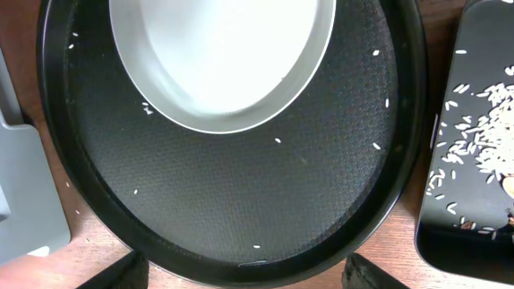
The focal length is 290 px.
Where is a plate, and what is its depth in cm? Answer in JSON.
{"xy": [219, 54], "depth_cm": 24.7}
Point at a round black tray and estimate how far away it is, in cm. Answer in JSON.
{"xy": [227, 206], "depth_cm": 29.4}
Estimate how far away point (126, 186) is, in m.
0.333
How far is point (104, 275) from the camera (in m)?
0.074
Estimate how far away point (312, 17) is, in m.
0.214
